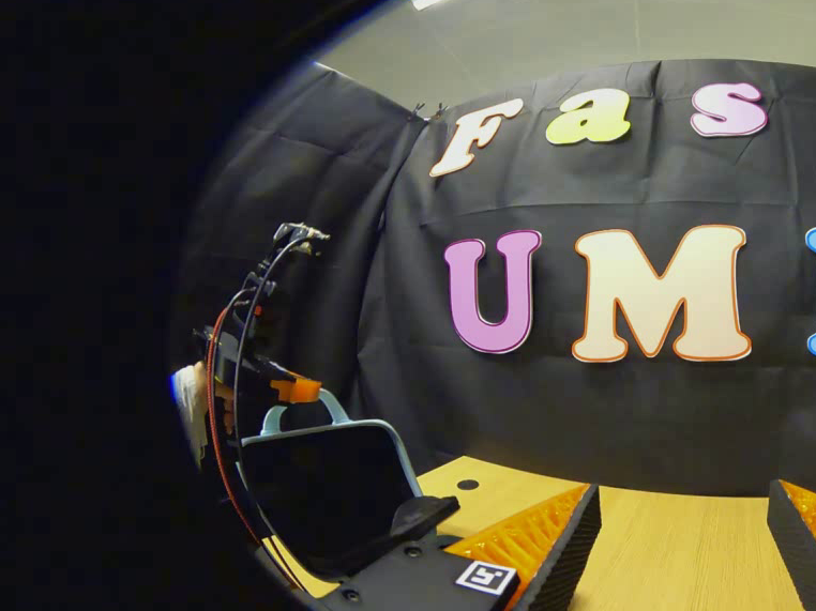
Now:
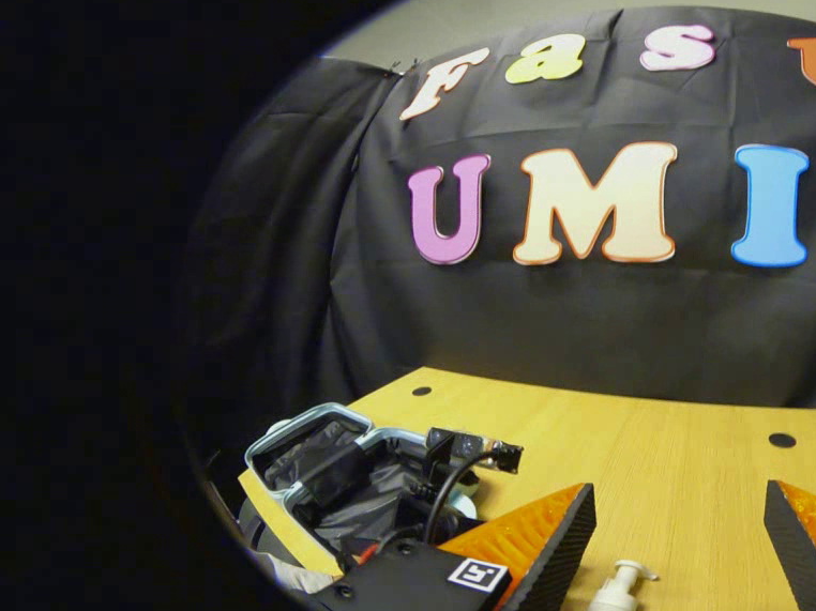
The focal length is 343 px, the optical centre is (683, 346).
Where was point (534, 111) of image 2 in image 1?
[583, 181]
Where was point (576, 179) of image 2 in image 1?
[639, 266]
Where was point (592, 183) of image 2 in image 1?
[657, 272]
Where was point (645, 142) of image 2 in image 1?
[711, 225]
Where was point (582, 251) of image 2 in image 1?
[650, 350]
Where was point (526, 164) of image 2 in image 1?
[581, 245]
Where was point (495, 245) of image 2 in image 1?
[549, 337]
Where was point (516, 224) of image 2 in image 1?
[573, 314]
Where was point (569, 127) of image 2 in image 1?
[623, 203]
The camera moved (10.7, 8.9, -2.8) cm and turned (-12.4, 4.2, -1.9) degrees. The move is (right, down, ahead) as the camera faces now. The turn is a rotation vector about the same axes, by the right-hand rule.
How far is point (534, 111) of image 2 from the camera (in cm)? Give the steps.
In image 1: (583, 181)
Lens distortion: too large to triangulate
Depth by eye ≈ 60.3 cm
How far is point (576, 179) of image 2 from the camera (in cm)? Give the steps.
In image 1: (639, 266)
Lens distortion: too large to triangulate
Depth by eye ≈ 65.8 cm
